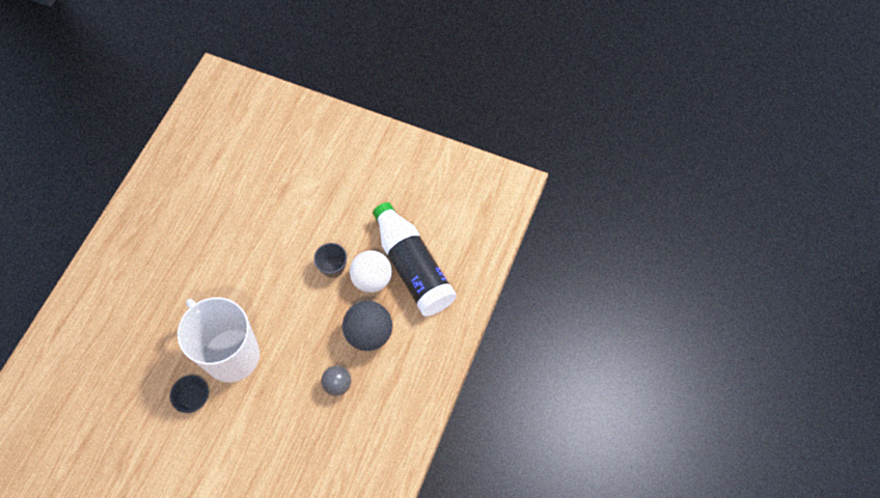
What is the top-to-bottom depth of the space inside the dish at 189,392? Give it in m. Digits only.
0.010
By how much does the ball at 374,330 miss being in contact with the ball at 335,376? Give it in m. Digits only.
0.029
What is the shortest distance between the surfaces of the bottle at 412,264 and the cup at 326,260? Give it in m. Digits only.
0.051
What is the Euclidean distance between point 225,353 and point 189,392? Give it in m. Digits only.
0.068
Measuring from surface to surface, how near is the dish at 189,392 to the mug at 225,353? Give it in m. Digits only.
0.010
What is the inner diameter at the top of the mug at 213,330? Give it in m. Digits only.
0.083
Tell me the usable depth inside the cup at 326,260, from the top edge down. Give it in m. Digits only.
0.032
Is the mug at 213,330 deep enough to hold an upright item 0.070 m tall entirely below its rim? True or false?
true
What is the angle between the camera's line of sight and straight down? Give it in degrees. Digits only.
24
